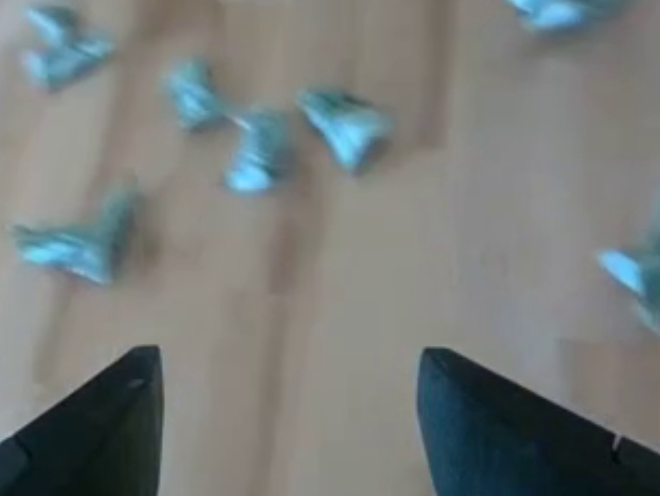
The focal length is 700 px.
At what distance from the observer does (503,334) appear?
0.826 feet

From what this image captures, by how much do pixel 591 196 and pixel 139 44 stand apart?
250 mm

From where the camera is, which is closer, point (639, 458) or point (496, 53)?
point (639, 458)

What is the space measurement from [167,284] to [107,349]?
0.127 ft

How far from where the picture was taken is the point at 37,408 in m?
0.29

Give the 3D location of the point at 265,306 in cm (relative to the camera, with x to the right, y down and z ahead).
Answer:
(-2.7, 2.4, 28.3)

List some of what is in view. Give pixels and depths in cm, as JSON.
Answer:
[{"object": "others", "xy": [256, 133], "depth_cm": 30.8}]

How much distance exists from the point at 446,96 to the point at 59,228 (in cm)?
18.8

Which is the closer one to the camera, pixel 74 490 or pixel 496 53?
pixel 74 490

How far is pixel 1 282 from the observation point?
33.1 centimetres

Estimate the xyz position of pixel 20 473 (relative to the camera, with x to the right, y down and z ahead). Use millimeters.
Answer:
(-29, 21, 63)

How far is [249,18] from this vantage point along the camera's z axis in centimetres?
36.6

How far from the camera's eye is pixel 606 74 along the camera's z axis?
0.29 m

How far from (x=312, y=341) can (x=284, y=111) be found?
116 millimetres

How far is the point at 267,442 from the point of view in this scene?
10.06 inches

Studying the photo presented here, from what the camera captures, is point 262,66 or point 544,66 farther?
point 262,66

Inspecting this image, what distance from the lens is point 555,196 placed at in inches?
10.66

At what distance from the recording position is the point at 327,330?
0.27 m
